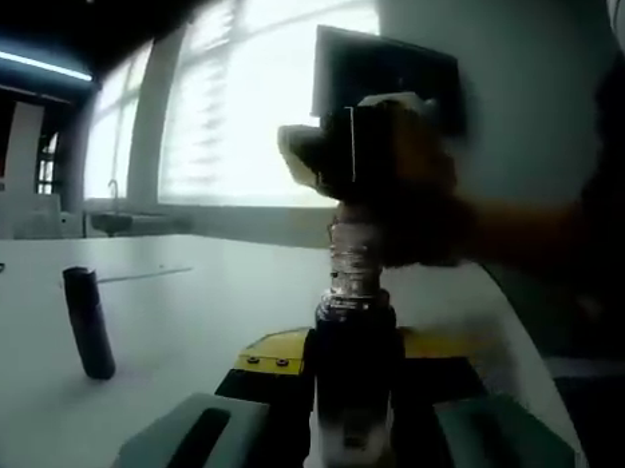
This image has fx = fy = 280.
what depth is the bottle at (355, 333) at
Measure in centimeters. 9.9
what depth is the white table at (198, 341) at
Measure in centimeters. 24.6
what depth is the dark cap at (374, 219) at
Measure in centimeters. 11.0
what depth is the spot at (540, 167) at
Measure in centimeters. 81.7
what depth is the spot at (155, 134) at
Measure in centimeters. 201.3
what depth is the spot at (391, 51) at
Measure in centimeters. 86.6
